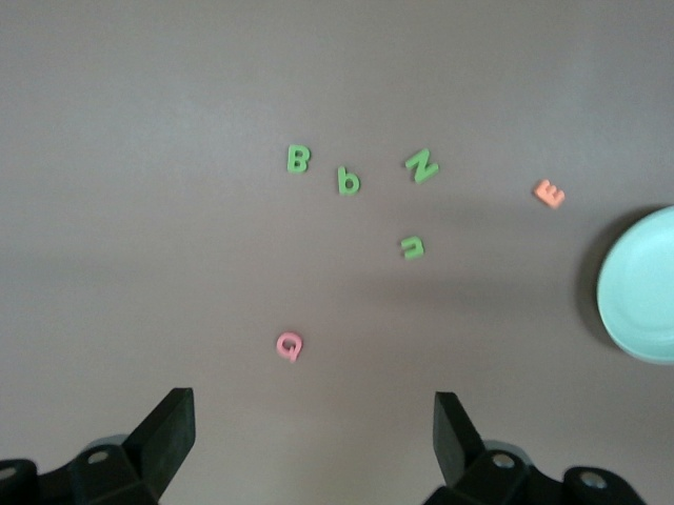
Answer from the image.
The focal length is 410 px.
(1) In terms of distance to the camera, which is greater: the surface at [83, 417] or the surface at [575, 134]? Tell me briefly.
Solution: The surface at [83, 417], I'd say.
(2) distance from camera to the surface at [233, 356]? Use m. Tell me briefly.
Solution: Roughly 0.549 metres from the viewpoint.
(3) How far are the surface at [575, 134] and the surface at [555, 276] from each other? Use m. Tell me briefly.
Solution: 0.175 metres
